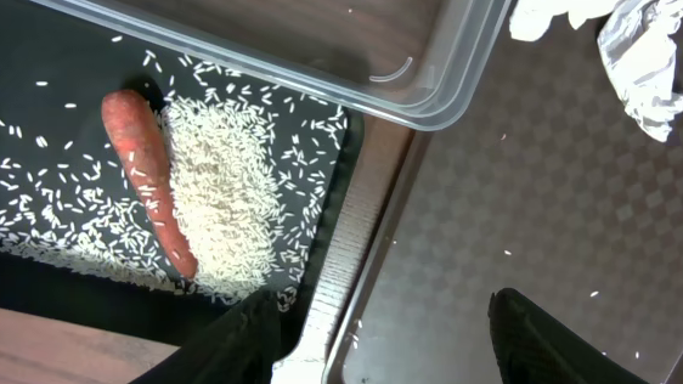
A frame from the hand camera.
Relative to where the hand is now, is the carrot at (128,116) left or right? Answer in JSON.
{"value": "left"}

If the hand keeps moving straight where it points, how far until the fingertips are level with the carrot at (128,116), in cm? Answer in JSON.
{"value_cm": 15.1}

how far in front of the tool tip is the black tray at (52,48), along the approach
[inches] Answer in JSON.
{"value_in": 7.1}

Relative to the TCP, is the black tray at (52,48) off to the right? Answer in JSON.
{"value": false}

